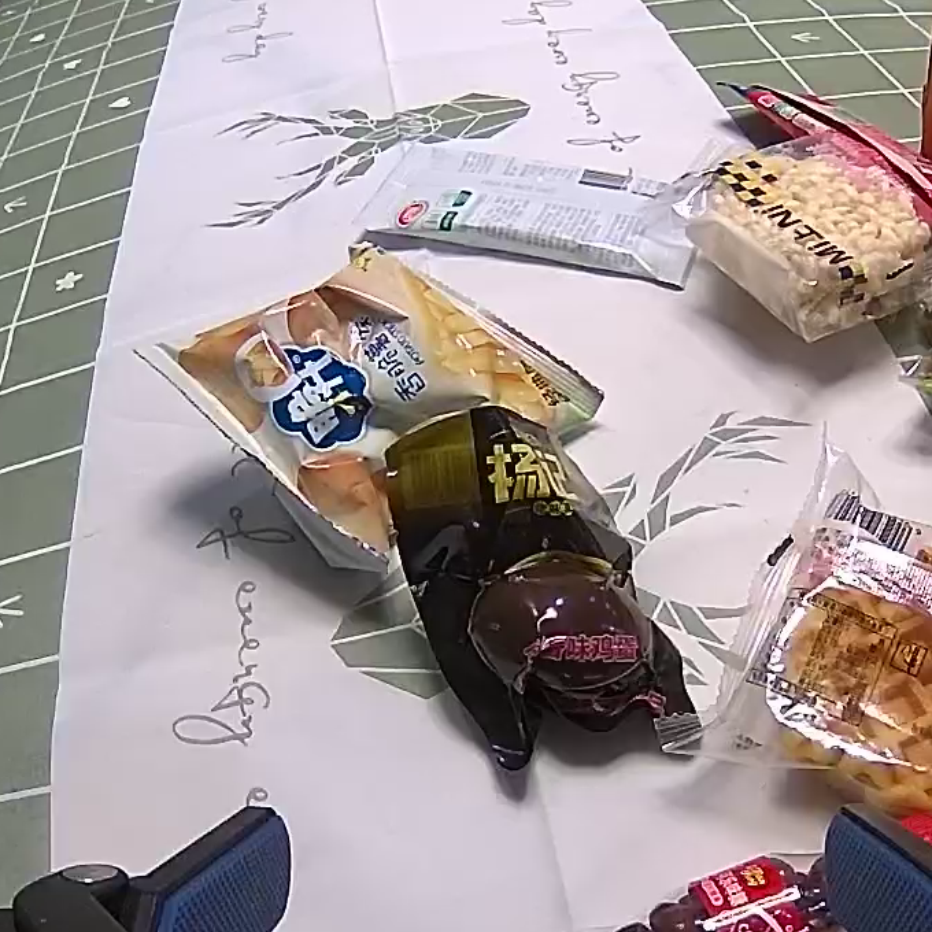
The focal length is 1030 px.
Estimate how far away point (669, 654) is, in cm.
27.8
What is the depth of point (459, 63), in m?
0.504
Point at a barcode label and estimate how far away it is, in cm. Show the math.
Location: (843, 509)
Edge pixels: (832, 501), (910, 538)
Apparent span = sqrt((910 - 832)^2 + (538 - 501)^2) = 86 px
Physical span: about 2.3 cm
Depth = focal length * physical span / apparent span = 1030 * 2.3 / 86 = 27.5 cm
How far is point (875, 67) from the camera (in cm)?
47.7
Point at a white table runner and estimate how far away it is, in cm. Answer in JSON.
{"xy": [235, 669], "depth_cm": 29.2}
